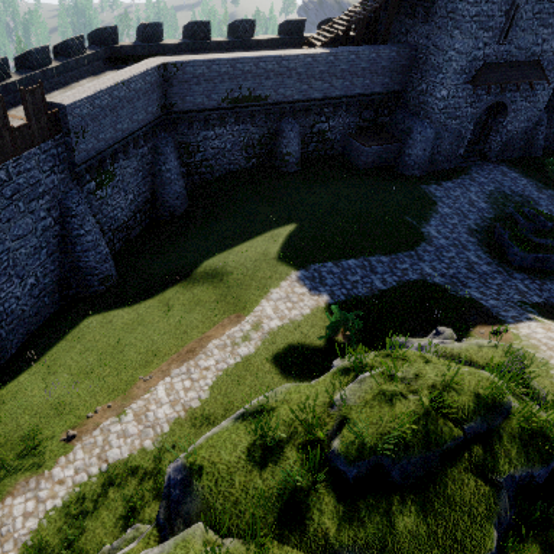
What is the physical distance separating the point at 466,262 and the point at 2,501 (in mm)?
21930

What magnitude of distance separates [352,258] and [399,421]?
15.0m

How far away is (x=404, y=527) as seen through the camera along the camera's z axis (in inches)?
322

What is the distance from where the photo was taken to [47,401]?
51.4 ft

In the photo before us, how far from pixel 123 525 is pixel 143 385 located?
524 centimetres

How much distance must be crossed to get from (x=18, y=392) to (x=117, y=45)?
20.7m

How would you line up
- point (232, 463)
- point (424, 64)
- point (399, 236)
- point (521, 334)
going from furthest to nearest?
1. point (424, 64)
2. point (399, 236)
3. point (521, 334)
4. point (232, 463)

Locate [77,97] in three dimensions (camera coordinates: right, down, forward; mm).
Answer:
(-8526, -7553, 19234)

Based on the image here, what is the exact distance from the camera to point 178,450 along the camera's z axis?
45.0ft

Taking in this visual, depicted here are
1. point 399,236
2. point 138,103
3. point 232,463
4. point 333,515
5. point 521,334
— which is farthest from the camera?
point 399,236

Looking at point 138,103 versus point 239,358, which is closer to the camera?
point 239,358

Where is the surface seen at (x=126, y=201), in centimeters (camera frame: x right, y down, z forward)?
(-862, -421, 2565)

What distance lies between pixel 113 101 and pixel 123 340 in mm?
11212

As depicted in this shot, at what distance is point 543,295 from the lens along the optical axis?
22369 mm

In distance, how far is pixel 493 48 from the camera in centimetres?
3091

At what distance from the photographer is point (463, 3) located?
28704 millimetres

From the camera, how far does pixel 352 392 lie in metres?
10.3

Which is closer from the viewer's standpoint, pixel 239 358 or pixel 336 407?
pixel 336 407

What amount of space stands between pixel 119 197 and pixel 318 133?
14.8 m

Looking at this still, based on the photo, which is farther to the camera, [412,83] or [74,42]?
[412,83]

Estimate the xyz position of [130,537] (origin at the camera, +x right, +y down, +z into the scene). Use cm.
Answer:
(-335, 597, 980)

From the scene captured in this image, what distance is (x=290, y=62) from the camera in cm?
2839

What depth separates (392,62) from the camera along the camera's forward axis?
104 feet
